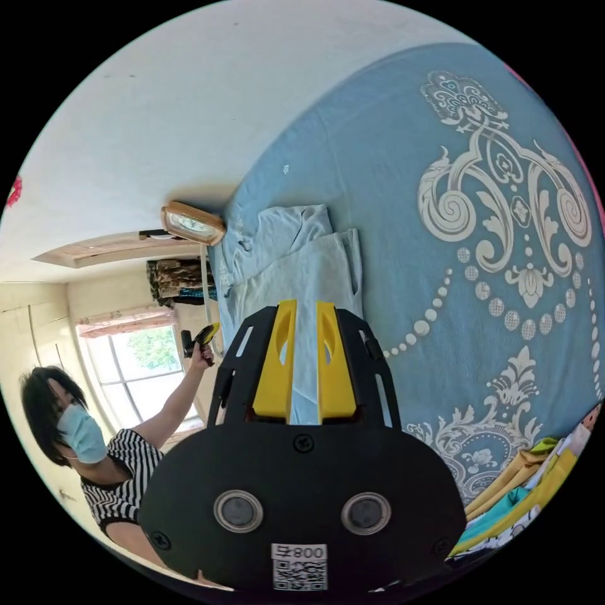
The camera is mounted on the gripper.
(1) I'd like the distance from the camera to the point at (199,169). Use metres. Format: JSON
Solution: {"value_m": 0.512}
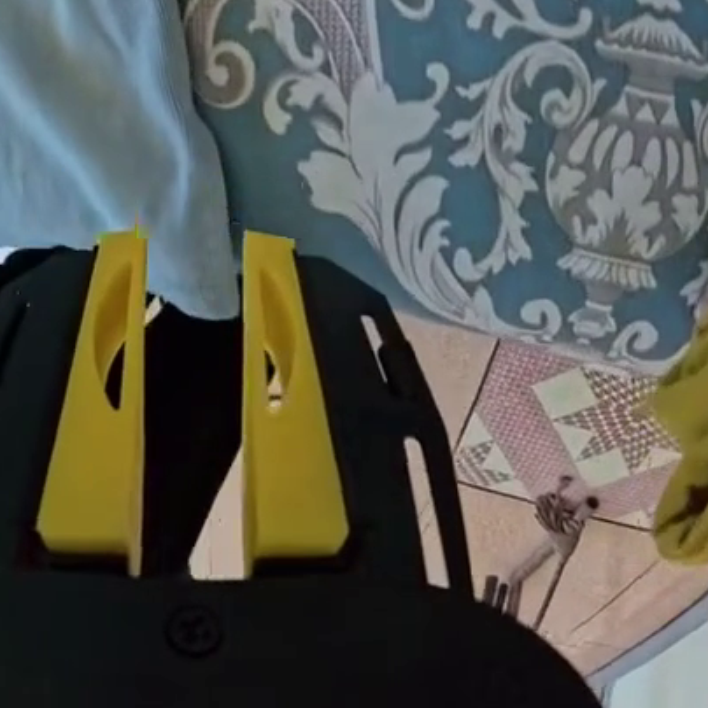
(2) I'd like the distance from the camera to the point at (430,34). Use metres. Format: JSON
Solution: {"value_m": 0.199}
